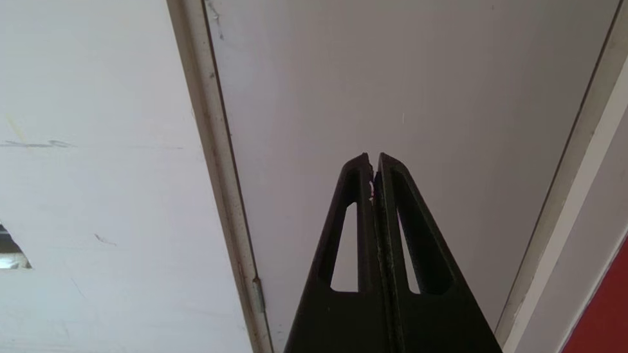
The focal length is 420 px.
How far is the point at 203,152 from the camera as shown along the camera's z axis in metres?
0.635

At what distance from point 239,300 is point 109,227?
0.919 feet

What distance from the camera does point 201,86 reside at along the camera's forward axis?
1.975 feet

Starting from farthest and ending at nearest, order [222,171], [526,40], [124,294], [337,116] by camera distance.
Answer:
[124,294], [222,171], [337,116], [526,40]

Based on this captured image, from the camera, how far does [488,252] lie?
732mm

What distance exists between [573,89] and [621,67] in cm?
5.7

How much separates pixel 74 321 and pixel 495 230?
3.041 ft

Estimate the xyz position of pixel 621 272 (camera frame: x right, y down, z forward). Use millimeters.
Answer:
(484, 152, 628)

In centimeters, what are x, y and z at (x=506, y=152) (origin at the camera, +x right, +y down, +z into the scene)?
(28.4, -3.6, 60.5)

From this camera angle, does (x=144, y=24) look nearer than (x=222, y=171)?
Yes

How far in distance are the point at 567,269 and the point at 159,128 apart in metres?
0.691

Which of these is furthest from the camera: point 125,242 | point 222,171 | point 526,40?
point 125,242

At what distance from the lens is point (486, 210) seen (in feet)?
2.216

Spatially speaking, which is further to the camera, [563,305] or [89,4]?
[563,305]

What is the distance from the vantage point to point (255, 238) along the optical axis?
77.7cm

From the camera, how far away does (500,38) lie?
51.2 cm

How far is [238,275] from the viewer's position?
823 mm

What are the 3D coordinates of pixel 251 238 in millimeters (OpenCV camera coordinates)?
(-113, 116, 781)

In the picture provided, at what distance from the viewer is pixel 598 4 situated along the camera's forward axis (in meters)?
0.475

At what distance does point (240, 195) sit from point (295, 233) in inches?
4.68

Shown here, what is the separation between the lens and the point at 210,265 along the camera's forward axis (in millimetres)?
791

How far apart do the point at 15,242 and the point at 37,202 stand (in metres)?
0.143

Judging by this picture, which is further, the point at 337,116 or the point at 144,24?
the point at 337,116
